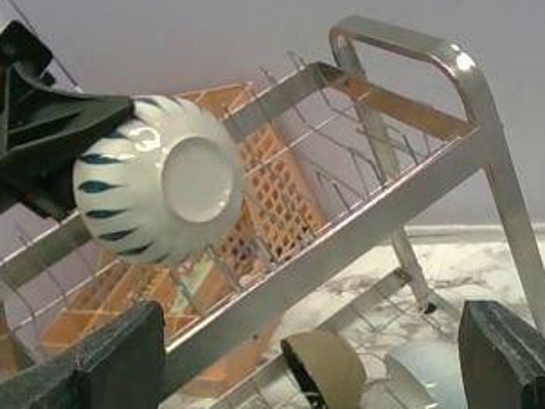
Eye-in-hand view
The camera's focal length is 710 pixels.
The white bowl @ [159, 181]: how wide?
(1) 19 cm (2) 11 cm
2

